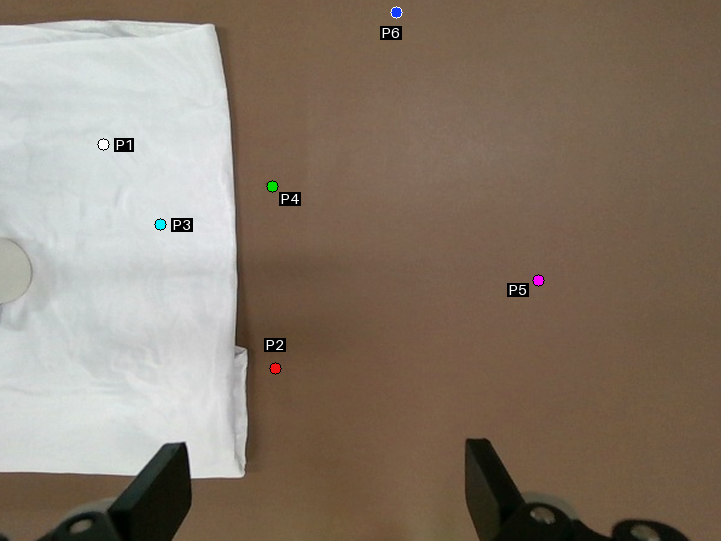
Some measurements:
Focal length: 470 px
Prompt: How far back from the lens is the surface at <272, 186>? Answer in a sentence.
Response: I'd say 0.608 metres.

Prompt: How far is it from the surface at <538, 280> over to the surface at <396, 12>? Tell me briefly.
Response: ~0.381 metres

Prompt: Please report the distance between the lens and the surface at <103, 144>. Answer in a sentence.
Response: The surface at <103, 144> sits about 0.595 metres away.

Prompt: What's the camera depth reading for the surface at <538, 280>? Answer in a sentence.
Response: Its depth is about 0.615 metres.

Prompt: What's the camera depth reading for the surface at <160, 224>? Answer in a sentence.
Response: That's 0.611 metres.

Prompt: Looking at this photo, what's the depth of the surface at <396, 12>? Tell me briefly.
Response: Estimated at 0.572 metres.

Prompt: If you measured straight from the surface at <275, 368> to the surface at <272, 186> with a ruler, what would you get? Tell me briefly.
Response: 0.248 metres

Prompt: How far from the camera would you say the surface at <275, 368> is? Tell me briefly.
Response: Around 0.645 metres.

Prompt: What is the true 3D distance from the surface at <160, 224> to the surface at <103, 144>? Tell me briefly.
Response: roughly 0.122 metres

